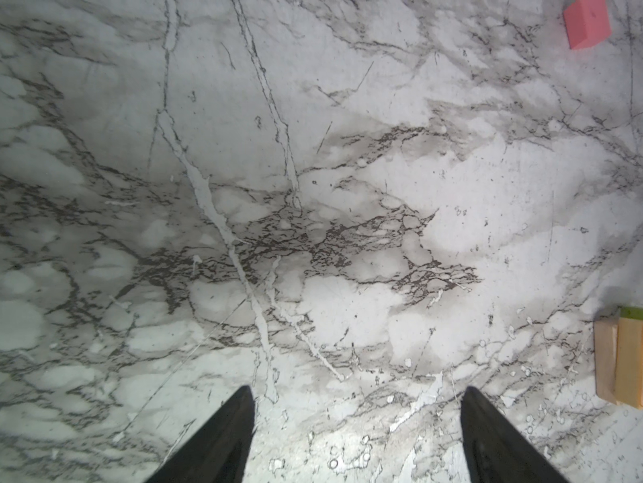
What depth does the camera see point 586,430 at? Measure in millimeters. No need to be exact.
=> 190 mm
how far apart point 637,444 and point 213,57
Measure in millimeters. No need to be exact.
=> 428 mm
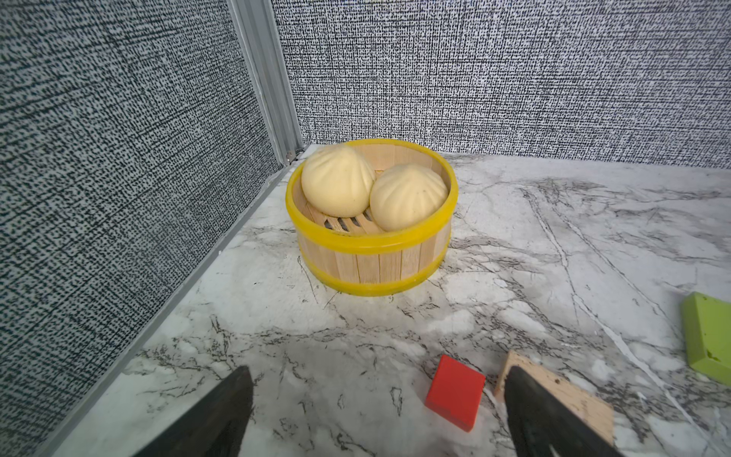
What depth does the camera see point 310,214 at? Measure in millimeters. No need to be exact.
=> 254 mm
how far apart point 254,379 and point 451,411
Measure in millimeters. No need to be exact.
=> 138 mm
